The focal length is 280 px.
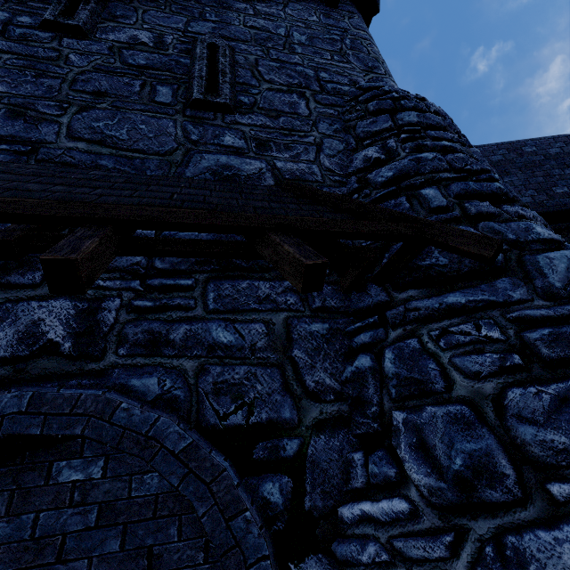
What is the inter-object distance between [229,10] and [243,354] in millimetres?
7020

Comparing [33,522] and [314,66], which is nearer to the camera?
[33,522]

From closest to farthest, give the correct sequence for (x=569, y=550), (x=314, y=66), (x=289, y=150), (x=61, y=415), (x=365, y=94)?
(x=569, y=550) < (x=61, y=415) < (x=289, y=150) < (x=365, y=94) < (x=314, y=66)

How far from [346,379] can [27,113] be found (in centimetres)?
463

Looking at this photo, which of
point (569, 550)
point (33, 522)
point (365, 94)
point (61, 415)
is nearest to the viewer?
point (569, 550)

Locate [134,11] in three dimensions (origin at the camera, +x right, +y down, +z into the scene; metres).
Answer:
(-2.63, -4.77, 4.97)

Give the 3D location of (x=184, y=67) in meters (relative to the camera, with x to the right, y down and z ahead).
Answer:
(-1.57, -3.41, 4.46)

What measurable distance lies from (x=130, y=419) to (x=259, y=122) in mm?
4022

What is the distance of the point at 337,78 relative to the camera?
17.4 ft

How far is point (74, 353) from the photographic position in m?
2.23

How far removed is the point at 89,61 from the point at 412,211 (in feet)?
16.0

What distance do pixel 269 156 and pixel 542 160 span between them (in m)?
7.88

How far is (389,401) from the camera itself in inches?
90.6

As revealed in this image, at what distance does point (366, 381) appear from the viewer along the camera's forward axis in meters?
2.45

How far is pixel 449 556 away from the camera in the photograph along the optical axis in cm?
165

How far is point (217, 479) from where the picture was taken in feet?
6.44

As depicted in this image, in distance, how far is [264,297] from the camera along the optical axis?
9.21 feet

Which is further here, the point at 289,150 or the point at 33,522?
the point at 289,150

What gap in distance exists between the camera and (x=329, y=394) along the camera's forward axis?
8.14ft

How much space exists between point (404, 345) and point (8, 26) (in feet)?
21.9

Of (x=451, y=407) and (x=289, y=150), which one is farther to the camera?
(x=289, y=150)

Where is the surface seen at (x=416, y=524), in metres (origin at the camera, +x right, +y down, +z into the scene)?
(0.81, 1.47, 1.75)

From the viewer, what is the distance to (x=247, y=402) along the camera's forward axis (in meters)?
2.32
